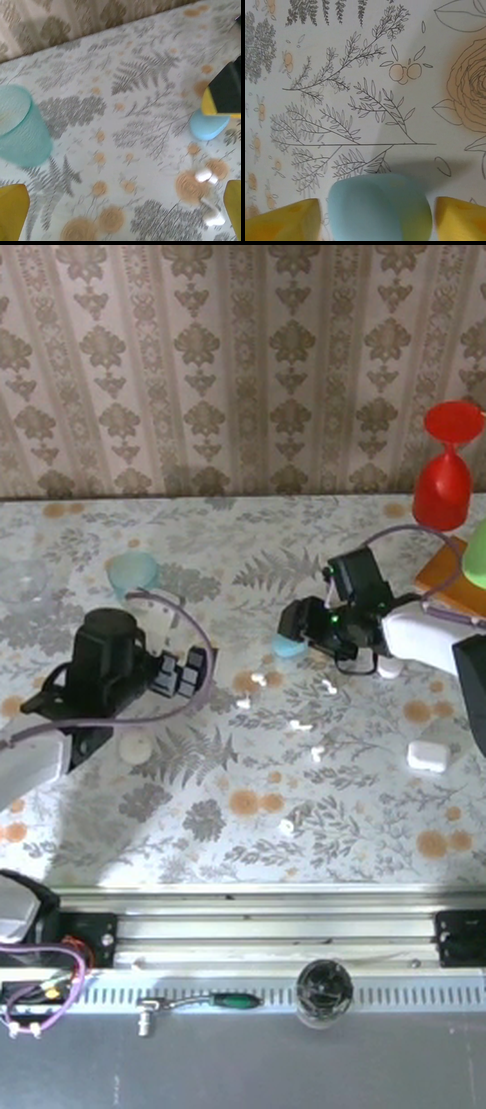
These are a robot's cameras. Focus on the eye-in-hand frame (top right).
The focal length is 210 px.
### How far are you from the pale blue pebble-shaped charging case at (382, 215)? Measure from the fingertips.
Approx. 0.6 cm

